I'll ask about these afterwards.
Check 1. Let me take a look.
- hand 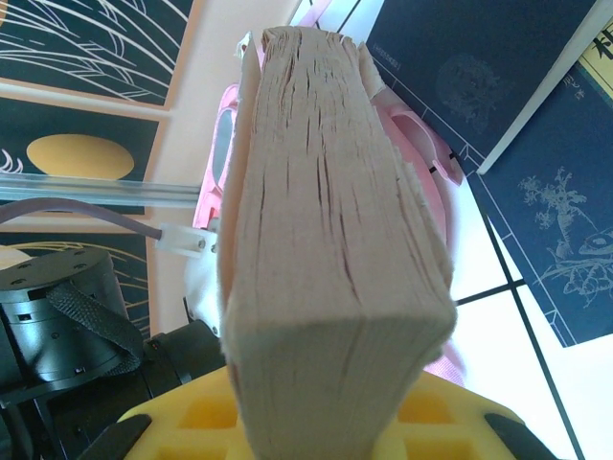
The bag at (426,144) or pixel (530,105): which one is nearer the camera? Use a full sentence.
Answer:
Comparing the bag at (426,144) with pixel (530,105), the nearer to the camera is pixel (530,105).
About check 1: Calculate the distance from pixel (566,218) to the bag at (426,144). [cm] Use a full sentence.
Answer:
The direct distance between pixel (566,218) and the bag at (426,144) works out to 11.2 cm.
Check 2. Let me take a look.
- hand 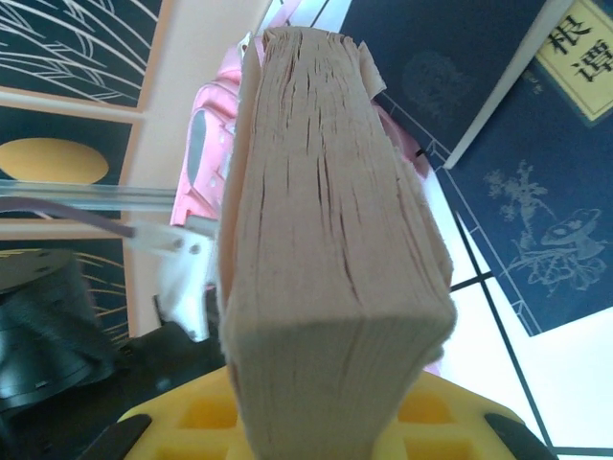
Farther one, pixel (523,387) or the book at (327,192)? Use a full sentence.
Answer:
In this photo, of pixel (523,387) and the book at (327,192), the more distant one is pixel (523,387).
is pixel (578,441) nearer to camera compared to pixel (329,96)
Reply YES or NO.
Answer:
NO
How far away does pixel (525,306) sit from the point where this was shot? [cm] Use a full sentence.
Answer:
The estimated depth of pixel (525,306) from the camera is 21.1 cm.
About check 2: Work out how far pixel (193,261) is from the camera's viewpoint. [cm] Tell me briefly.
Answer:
The range from the camera to pixel (193,261) is 23.6 cm.
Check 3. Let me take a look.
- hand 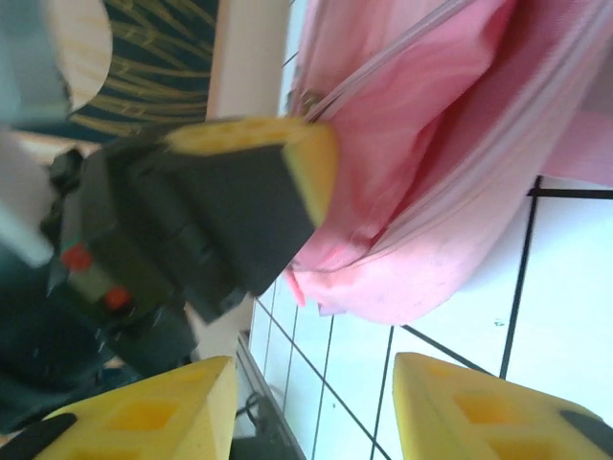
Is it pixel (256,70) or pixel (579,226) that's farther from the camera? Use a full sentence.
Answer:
Ranking pixel (256,70) and pixel (579,226) by depth, the farther comes out as pixel (256,70).
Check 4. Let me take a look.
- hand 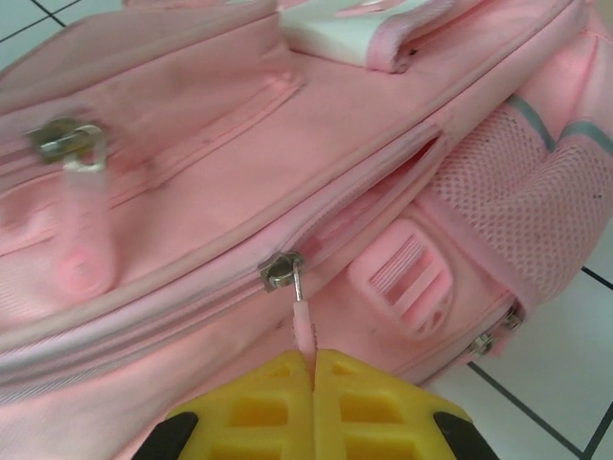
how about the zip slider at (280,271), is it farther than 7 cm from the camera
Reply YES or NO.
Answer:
YES
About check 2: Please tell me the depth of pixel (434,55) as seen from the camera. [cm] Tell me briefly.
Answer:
Along the camera's viewing axis, pixel (434,55) is 24.6 cm out.
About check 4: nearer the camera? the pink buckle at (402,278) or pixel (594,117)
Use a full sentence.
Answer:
Looking at the pink buckle at (402,278) and pixel (594,117), what sits nearer the lens is the pink buckle at (402,278).
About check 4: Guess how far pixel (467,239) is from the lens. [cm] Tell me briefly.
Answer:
The camera is separated from pixel (467,239) by 14.2 cm.
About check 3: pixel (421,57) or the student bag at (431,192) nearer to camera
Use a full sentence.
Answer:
Pixel (421,57) and the student bag at (431,192) differ in depth, and the closer of them is pixel (421,57).
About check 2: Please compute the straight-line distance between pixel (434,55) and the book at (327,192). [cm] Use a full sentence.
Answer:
Measured point to point, pixel (434,55) and the book at (327,192) are 23.1 cm apart.
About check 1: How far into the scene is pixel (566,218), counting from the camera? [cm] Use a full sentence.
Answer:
Seen from the camera, pixel (566,218) lies at a depth of 20.2 cm.
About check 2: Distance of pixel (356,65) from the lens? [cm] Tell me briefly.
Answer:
The camera is separated from pixel (356,65) by 8.7 cm.
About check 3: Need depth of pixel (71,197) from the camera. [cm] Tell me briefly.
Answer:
The range from the camera to pixel (71,197) is 10.7 cm.
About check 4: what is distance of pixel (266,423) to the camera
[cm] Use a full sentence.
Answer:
The distance from the camera to pixel (266,423) comes out to 7.2 cm.
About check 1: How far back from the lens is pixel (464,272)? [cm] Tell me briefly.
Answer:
The depth of pixel (464,272) is 26.6 cm.
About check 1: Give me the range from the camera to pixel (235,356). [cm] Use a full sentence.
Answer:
Seen from the camera, pixel (235,356) lies at a depth of 4.6 cm.
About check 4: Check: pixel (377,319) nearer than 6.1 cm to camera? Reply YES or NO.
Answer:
NO
